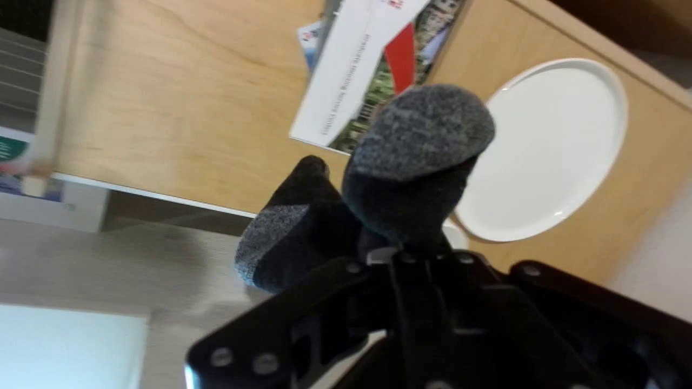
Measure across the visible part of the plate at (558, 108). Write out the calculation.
Real size: about 26.4 cm
Edge pixels: (520, 238), (574, 58)
Size in pixels = sqrt((574 - 520)^2 + (238 - 58)^2) = 188 px
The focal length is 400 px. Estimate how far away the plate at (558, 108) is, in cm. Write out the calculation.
Depth = focal length * real size / size in pixels = 400 * 26.4 / 188 = 56.2 cm
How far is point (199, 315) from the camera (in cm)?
51.7
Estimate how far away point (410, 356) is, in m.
0.08
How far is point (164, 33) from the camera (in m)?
0.40
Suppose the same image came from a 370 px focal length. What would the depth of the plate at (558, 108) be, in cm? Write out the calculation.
Depth = focal length * real size / size in pixels = 370 * 26.4 / 188 = 52.0 cm
